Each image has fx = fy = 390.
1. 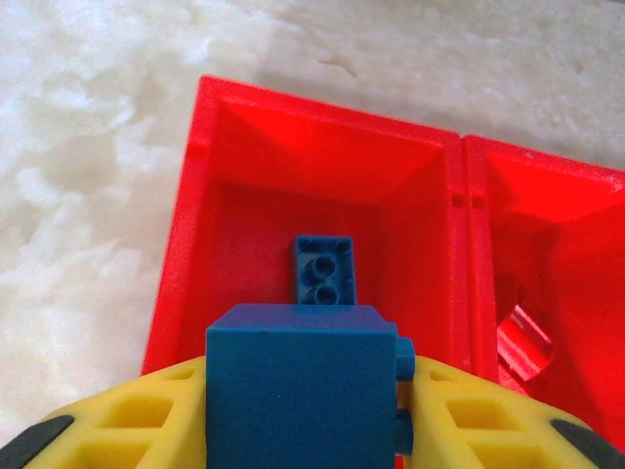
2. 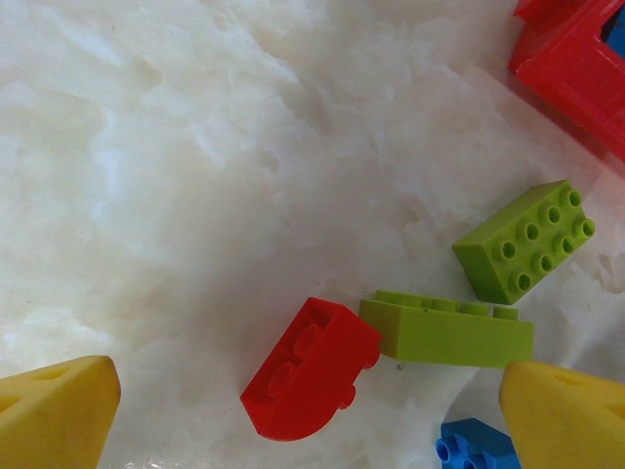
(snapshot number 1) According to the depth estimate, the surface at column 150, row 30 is 24.1 cm from the camera.
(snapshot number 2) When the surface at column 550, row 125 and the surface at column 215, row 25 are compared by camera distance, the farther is the surface at column 550, row 125.
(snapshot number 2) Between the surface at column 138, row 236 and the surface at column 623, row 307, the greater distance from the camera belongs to the surface at column 623, row 307.
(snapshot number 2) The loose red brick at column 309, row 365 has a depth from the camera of 12.5 cm.
